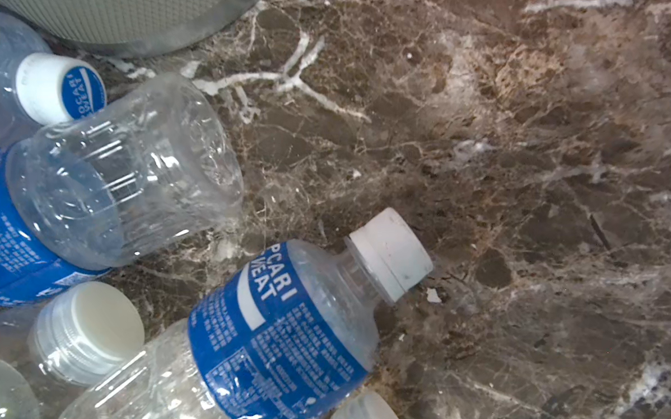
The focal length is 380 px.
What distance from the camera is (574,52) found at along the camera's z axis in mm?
186

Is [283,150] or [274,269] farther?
[283,150]

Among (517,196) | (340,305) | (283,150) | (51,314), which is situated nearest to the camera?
(340,305)

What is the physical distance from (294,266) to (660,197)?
0.166m

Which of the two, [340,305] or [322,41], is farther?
[322,41]

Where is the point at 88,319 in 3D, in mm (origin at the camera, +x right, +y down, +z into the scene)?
(-103, 44, 155)

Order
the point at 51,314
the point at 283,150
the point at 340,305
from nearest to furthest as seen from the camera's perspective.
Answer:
1. the point at 340,305
2. the point at 51,314
3. the point at 283,150

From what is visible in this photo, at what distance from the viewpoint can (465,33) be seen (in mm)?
196

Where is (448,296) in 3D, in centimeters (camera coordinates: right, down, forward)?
(5.4, 4.0, 17.7)

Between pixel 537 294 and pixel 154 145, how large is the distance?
17.4 cm

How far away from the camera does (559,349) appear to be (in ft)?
0.544

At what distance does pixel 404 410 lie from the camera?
172mm

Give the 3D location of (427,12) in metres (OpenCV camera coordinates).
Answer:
(0.047, -0.092, 0.201)

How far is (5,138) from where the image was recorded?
185 mm

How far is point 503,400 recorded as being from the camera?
16.6cm

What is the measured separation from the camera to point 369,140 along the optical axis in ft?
0.642

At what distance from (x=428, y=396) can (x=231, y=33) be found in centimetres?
20.6

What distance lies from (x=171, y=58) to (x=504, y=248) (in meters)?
0.203

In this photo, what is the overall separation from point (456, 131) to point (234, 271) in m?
0.130

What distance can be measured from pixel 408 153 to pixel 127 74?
16.5 centimetres

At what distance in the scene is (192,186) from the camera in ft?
0.498

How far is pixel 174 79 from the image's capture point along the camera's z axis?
6.73 inches

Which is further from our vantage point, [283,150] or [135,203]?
[283,150]
